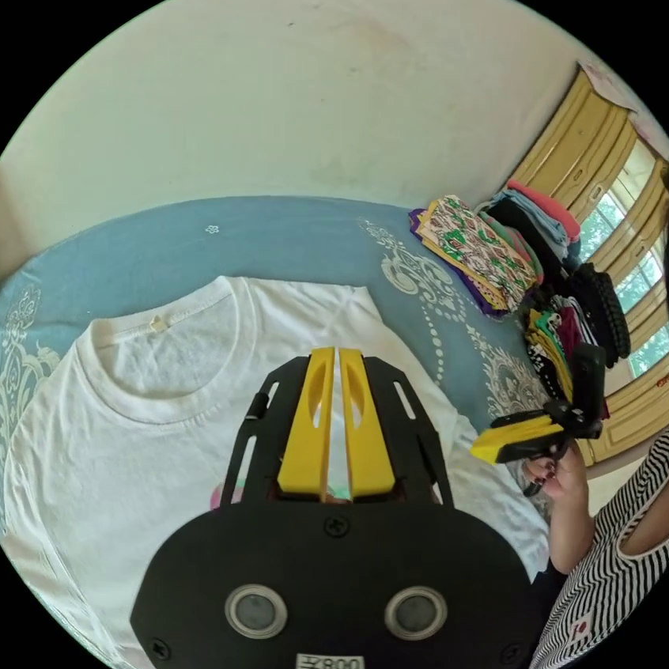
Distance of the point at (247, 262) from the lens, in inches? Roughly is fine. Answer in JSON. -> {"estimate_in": 16}
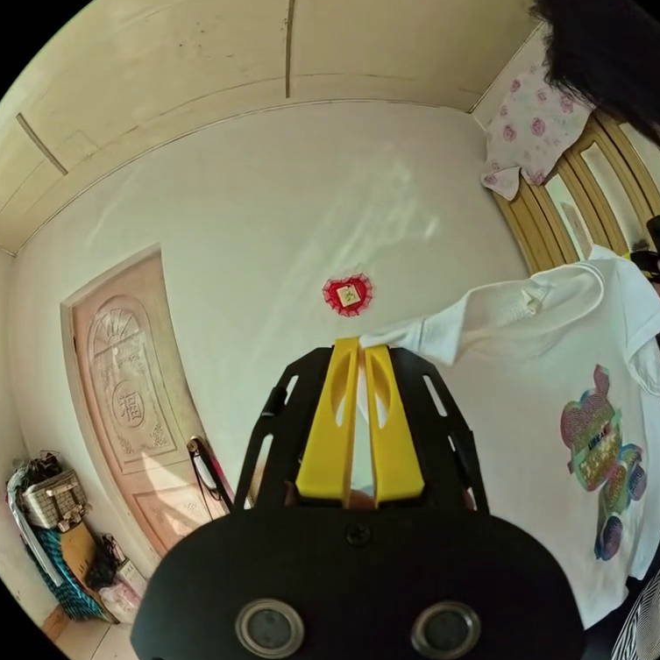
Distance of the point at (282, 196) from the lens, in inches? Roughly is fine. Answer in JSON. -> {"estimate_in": 72}
